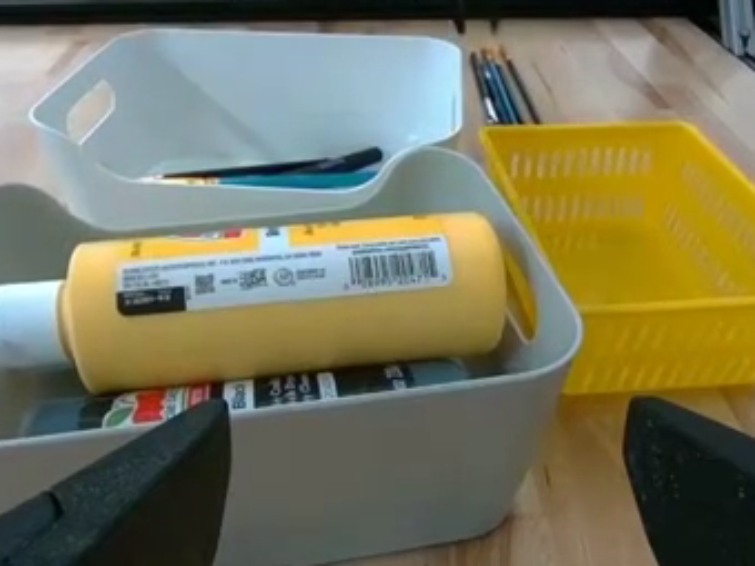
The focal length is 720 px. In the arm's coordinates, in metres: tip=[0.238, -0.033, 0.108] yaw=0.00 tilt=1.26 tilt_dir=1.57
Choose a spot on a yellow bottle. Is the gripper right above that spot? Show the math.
Yellow bottle: at (283, 296)
Where the gripper would land: below the image
Gap right in the image ~ -0.036 m
Gap up in the image ~ 0.099 m
Image right, in the arm's axes = (cos(yaw), sin(yaw)) = (cos(0.00), sin(0.00)) = (1.000, 0.000)
Image up, in the arm's axes = (-sin(yaw), cos(yaw)) = (0.000, 1.000)
Move = gap right * image right + gap up * image up = -0.036 * (1.000, 0.000) + 0.099 * (0.000, 1.000) = (-0.036, 0.099) m
New position = tip + move = (0.238, -0.033) + (-0.036, 0.099) = (0.202, 0.066) m
Distance to move = sqrt((-0.036)**2 + 0.099**2) = 0.105 m
Lined up (within 0.02 m)? 0.105 >= 0.02, so no
